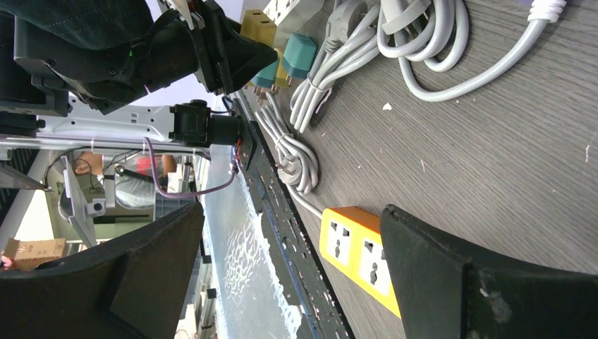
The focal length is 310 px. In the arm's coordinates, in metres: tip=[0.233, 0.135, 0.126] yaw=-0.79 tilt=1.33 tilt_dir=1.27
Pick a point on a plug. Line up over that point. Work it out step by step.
Plug: pixel (289, 166)
Spot straight below the gripper: (448, 212)
Gap right in the picture ≈ -0.189 m
Gap up in the picture ≈ 0.059 m
Picture right, in the arm's axes = (cos(yaw), sin(yaw)) = (cos(-0.79), sin(-0.79)) = (0.704, -0.710)
Picture up, in the arm's axes = (-sin(yaw), cos(yaw)) = (0.710, 0.704)
Move = gap right × picture right + gap up × picture up = -0.189 × (0.704, -0.710) + 0.059 × (0.710, 0.704) = (-0.091, 0.176) m
Target = tip + move = (0.233, 0.135) + (-0.091, 0.176) = (0.142, 0.311) m
Length of the move = √((-0.091)² + 0.176²) = 0.198 m
Lined up to begin with (within 0.02 m)? 0.198 ≥ 0.02, so no
